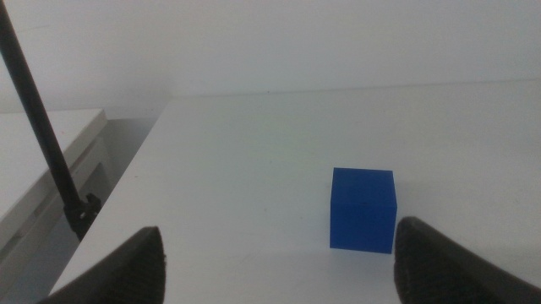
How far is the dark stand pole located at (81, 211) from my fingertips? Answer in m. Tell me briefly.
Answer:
About 0.403 metres from the dark stand pole located at (81, 211).
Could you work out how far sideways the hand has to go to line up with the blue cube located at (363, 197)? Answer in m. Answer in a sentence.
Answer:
It's 0.071 metres to the right.
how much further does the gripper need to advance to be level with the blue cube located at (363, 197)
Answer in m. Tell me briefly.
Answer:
Approx. 0.172 metres.
